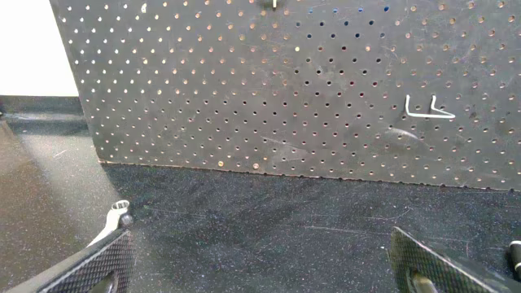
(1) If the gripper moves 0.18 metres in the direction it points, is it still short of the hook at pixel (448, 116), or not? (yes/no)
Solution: Yes.
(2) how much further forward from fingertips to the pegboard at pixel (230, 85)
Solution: Still 0.260 metres.
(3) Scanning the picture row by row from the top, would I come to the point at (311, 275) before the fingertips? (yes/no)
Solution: No.
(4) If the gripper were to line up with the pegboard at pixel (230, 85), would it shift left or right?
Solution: left
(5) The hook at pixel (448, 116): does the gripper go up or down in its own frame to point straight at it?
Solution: Shift down.
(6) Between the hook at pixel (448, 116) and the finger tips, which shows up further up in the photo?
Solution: In the photo, the hook at pixel (448, 116) appears further up.
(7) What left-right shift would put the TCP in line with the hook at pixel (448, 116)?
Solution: 0.206 metres right or so.
